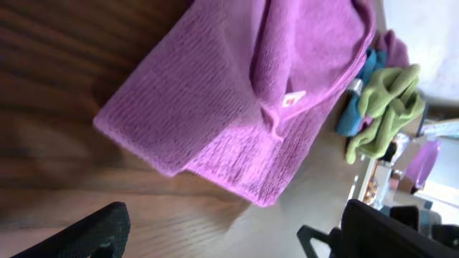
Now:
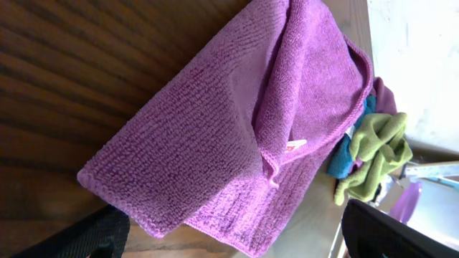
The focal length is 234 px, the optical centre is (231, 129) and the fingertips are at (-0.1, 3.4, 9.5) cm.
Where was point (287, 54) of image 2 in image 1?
[280, 3]
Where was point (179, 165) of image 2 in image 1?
[180, 109]
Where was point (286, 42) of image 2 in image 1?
out of view
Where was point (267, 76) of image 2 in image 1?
[261, 28]
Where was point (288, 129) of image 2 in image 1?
[285, 79]
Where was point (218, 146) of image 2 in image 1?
[214, 91]
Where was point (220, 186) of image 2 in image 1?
[220, 129]
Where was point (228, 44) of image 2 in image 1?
out of view
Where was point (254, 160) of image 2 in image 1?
[251, 106]
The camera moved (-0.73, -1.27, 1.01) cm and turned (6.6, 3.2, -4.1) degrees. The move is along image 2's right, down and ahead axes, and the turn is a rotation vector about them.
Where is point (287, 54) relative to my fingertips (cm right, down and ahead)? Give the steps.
In image 1: (280, 3)
Lens distortion: small
Corrected for the turn = (280, 3) rotated by (-6.6, -3.2, 4.1) degrees = (272, 40)
Parallax in x = 272 − 287 = -15 px
Pixels from centre = 272 − 231 = 41 px
Depth = (focal length × move right − pixels from centre × move ahead) / parallax = (234 × (-0.73) − 41 × 1.01) / (-15) = (-170.82 − 41.41) / (-15) = -212.23 / (-15) = 14.1 cm
Right of the camera = (x − centre x) × depth / focal length = (287 − 231) × 14.1 / 234 = 3.4 cm
Down from the camera = (y − centre y) × depth / focal length = (54 − 129) × 14.1 / 234 = -4.5 cm
Offset = (right, down, depth) − fingertips = (3.4, -4.5, 14.1) − (-0.1, 3.4, 9.5) = (3.5, -7.9, 4.6) cm
Would closing now pinch that exact spot? no
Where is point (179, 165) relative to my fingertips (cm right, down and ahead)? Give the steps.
In image 1: (180, 109)
Lens distortion: small
Corrected for the turn = (180, 109) rotated by (-6.6, -3.2, 4.1) degrees = (167, 132)
Parallax in y = 132 − 165 = -33 px
Pixels from centre = 132 − 129 = 3 px
Depth = (focal length × move down − pixels from centre × move ahead) / parallax = (234 × (-1.27) − 3 × 1.01) / (-33) = (-297.18 − 3.03) / (-33) = -300.21 / (-33) = 9.1 cm
Right of the camera = (x − centre x) × depth / focal length = (179 − 231) × 9.1 / 234 = -2.0 cm
Down from the camera = (y − centre y) × depth / focal length = (165 − 129) × 9.1 / 234 = 1.4 cm
Offset = (right, down, depth) − fingertips = (-2.0, 1.4, 9.1) − (-0.1, 3.4, 9.5) = (-1.9, -2.0, -0.4) cm
Would closing now pinch that exact spot? no
